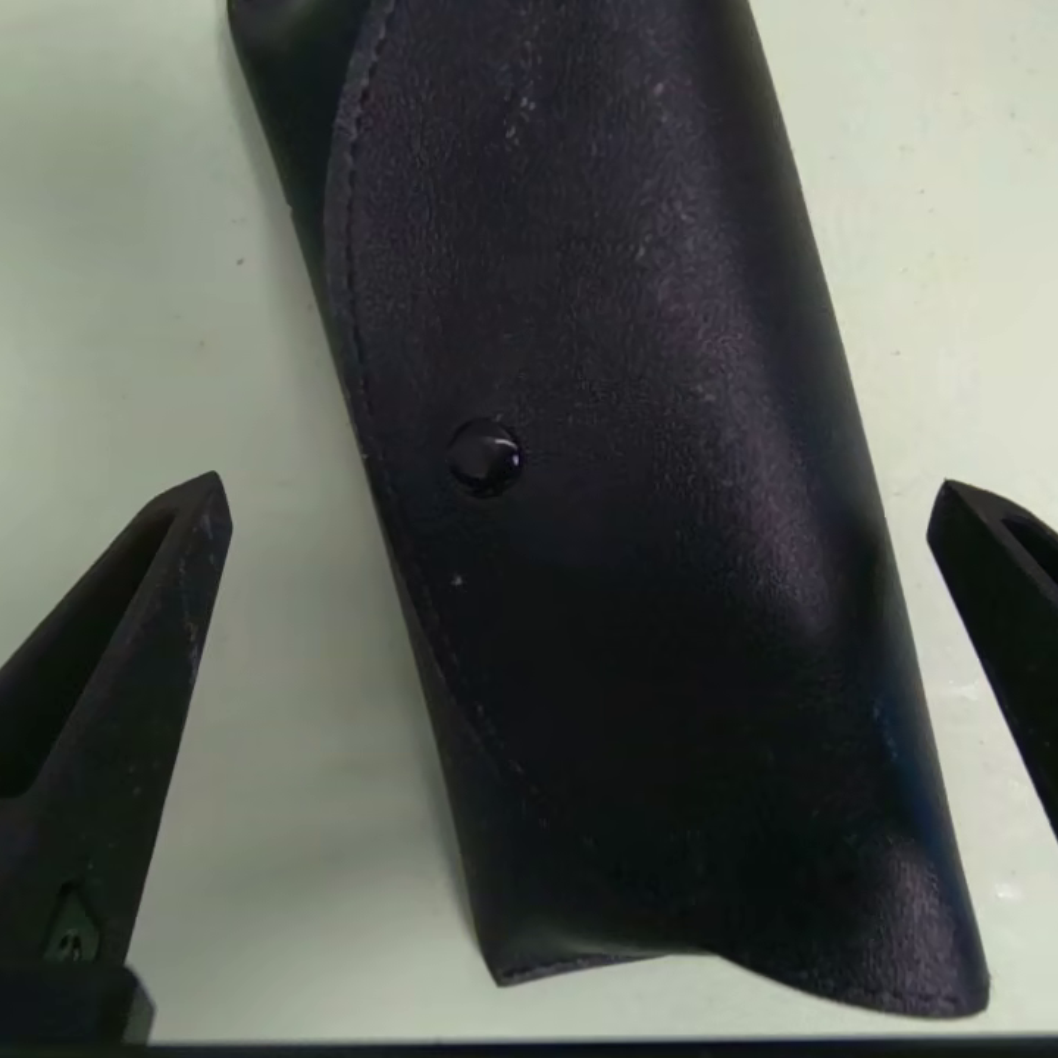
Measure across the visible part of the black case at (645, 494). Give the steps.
Real span ~ 6.6 cm
Edges: (392, 563), (863, 436)
Span in the image = sqrt((863 - 392)**2 + (563 - 436)**2) = 488 px
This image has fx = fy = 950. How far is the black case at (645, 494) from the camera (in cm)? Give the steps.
Distance from the camera = focal length * real span / span in the image = 950 * 6.6 / 488 = 12.8 cm
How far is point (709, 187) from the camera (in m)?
0.119
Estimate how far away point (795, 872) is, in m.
0.121
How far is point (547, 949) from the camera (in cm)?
14.0
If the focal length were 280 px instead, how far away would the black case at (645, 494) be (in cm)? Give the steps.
Distance from the camera = focal length * real span / span in the image = 280 * 6.6 / 488 = 3.8 cm
